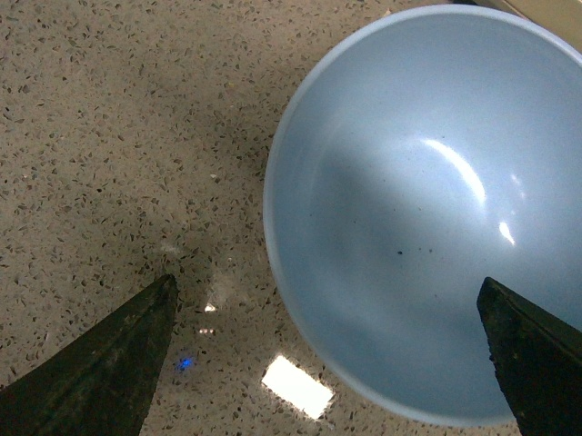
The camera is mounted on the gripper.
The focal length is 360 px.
> I'd like the distance from the camera to pixel (474, 252). Give it in centimeters.
About 16.5 cm.
> Is pixel (543, 411) nearer to the point the photo was taken from than pixel (382, 272)? (yes/no)
Yes
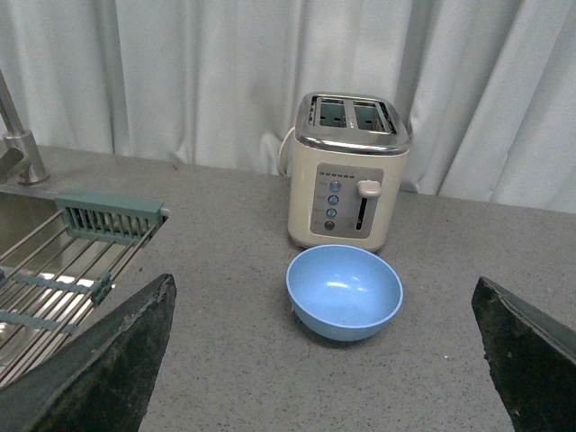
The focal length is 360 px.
> I'd like the distance from the camera to pixel (201, 282). Give it in centimeters.
About 48.4 cm.
> Is pixel (409, 346) nearer to the point the photo was taken from than pixel (346, 414)? (yes/no)
No
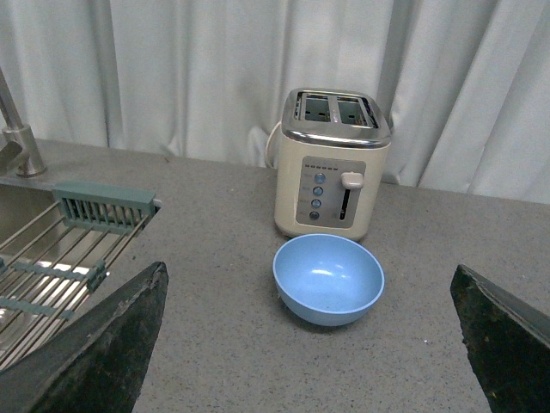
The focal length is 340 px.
> I'd like the distance from the camera to pixel (101, 292). Give it in centimeters.
About 44.2 cm.
> Is pixel (498, 14) nearer to the point the photo was taken from than pixel (142, 92)? (yes/no)
Yes
